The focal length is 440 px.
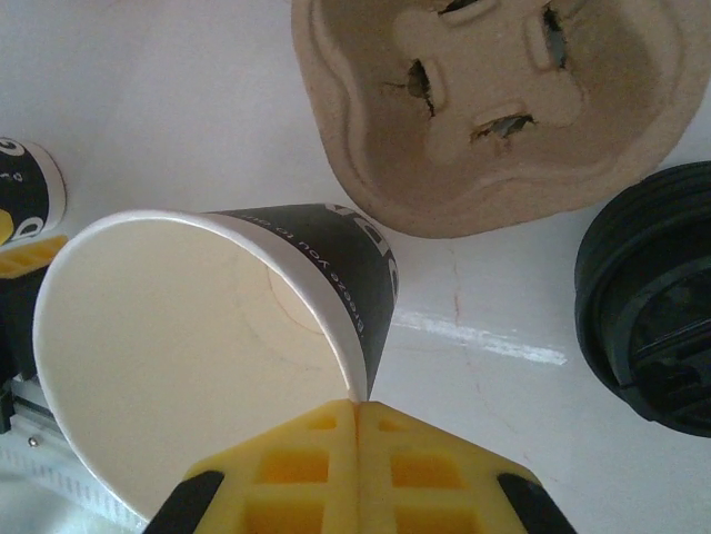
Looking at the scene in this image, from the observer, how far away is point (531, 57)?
5.85 inches

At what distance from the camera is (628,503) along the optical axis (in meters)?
0.208

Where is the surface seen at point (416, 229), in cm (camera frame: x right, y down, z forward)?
(2.0, -1.2, 13.9)

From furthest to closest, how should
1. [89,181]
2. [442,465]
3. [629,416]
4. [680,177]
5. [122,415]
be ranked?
[89,181] > [629,416] > [680,177] > [122,415] > [442,465]

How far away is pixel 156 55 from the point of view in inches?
9.34

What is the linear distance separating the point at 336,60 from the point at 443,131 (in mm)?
53

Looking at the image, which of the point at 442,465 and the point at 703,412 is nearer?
the point at 442,465

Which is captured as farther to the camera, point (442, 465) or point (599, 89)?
point (599, 89)

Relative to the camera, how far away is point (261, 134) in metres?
0.227

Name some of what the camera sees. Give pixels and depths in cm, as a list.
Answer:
- round black lid (650,302): 13.6 cm
- cardboard cup carrier (489,111): 15.8 cm

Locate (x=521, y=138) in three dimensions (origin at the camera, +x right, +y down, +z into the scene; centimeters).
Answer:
(5.8, -4.4, 14.9)

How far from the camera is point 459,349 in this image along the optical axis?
0.717 ft

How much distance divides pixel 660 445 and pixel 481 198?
0.515 ft

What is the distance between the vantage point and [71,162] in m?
0.280

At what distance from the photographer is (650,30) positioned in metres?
0.106

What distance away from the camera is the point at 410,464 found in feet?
0.234

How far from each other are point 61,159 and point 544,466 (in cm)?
34.1

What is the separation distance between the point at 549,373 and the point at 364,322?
0.452ft
